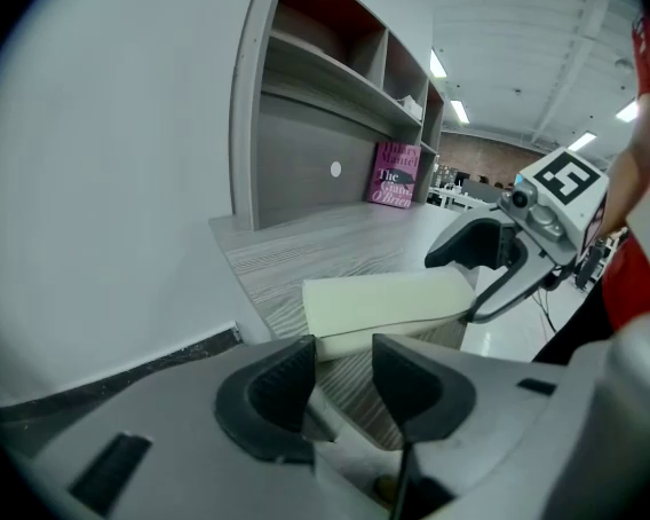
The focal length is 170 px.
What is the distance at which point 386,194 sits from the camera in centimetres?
61.6

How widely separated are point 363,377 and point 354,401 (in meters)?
0.017

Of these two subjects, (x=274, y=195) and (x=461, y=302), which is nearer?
(x=461, y=302)

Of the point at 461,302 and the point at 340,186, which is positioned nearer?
the point at 461,302

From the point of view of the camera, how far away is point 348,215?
44.1 centimetres

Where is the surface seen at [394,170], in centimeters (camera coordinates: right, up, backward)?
(26.2, 34.4, -57.2)

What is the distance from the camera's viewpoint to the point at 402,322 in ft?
0.398

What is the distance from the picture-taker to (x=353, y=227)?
1.187 ft

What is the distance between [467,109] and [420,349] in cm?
505.8

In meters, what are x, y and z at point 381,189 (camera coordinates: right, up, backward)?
(0.220, 0.277, -0.617)

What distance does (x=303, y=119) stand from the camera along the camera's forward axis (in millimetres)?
365

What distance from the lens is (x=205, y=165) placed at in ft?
0.965

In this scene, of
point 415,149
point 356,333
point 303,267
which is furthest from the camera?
point 415,149

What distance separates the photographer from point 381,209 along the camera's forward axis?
0.562 metres

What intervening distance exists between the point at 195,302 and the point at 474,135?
588.9 cm

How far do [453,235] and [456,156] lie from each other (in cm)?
542.1

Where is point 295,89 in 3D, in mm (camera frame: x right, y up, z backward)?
(-79, 400, -299)

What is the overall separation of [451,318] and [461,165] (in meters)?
5.445

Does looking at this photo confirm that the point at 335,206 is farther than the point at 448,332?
Yes

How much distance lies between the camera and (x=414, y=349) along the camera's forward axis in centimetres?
7.8

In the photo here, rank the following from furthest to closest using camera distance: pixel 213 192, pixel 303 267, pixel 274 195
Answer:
pixel 274 195, pixel 213 192, pixel 303 267

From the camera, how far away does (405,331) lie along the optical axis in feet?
0.398

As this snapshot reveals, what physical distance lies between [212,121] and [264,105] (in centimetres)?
12.1
